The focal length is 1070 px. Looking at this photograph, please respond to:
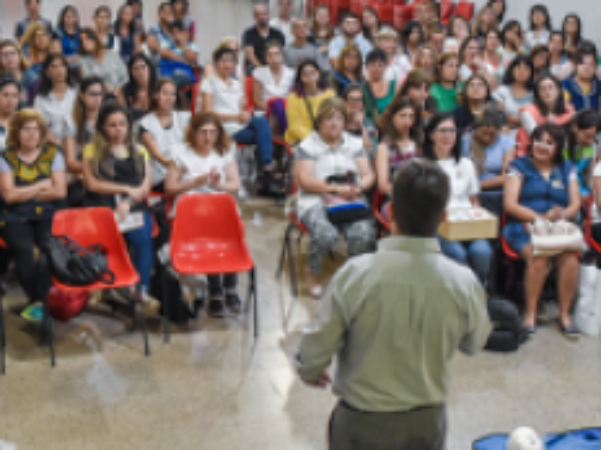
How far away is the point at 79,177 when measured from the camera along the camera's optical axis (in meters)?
6.29

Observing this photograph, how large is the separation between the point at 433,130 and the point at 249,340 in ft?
5.17

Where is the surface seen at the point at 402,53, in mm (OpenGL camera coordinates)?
(1073, 1808, -11298)

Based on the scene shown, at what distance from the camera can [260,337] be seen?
5.98 meters

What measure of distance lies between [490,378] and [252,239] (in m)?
2.52

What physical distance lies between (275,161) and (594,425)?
4137mm

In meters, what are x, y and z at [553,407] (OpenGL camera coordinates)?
(1.24, -0.90, -5.26)

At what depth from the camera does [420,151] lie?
21.5 feet

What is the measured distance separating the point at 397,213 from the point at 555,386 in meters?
2.82

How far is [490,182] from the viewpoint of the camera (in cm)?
665

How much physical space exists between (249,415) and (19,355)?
4.63ft

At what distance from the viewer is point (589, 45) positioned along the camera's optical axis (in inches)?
363

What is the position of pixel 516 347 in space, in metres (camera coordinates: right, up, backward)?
(1.19, -0.68, -5.92)

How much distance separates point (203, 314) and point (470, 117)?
2360mm

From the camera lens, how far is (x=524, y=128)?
7599 mm

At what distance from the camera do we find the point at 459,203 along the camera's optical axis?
628 cm

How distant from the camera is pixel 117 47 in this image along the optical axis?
11.3 m

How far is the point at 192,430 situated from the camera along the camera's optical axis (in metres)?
4.88

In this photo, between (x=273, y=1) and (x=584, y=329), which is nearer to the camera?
(x=584, y=329)
